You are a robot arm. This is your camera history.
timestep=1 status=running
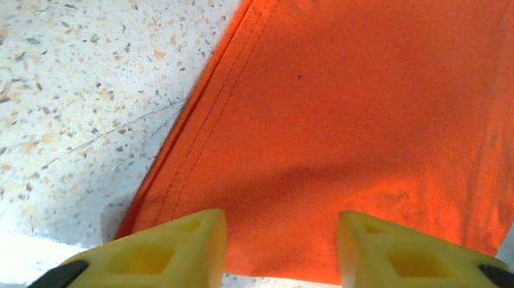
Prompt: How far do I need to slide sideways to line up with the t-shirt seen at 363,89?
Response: Right by 2.4 inches.

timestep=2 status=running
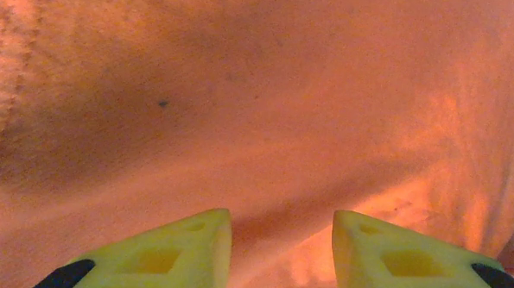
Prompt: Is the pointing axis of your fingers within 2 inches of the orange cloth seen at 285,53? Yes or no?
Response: Yes.

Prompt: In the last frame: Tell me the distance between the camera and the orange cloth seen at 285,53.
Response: 5.5 inches.

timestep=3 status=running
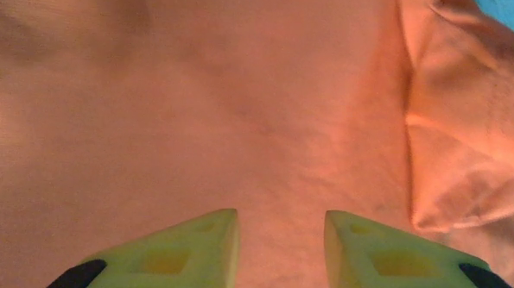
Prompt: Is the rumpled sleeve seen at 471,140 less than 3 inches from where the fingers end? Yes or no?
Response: No.

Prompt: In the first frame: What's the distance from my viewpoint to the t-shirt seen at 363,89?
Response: 10.1 inches.

